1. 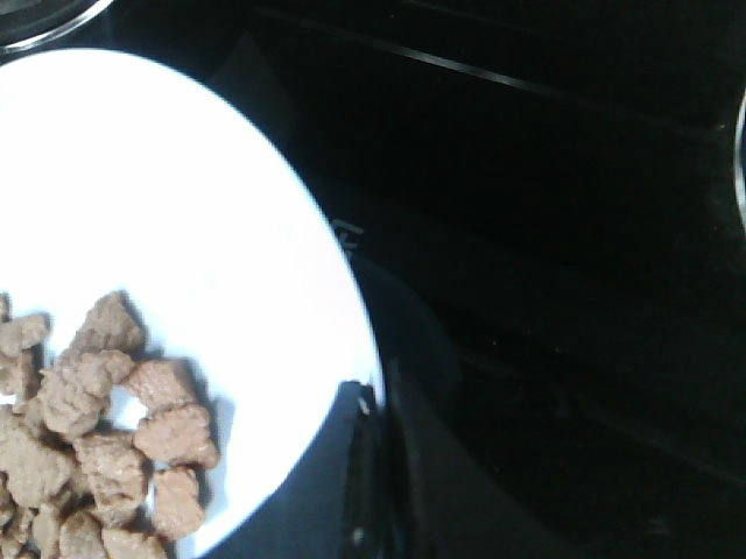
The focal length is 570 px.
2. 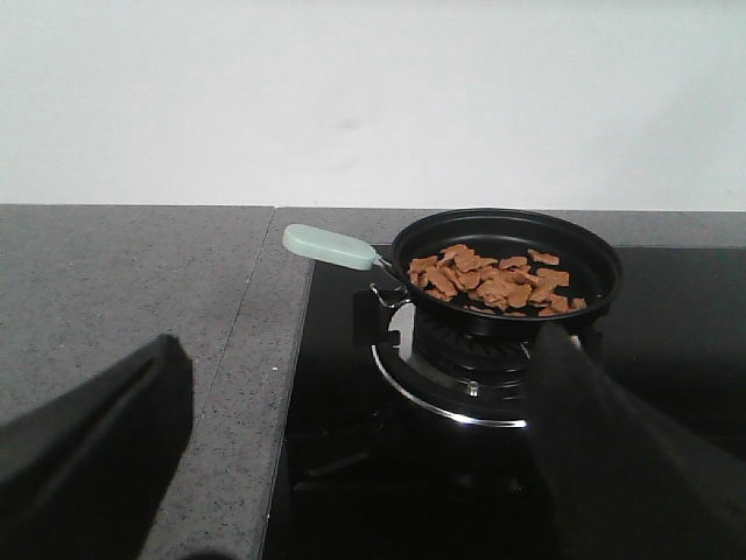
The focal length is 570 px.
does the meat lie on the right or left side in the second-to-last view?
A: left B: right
A
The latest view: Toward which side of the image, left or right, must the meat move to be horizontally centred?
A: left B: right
A
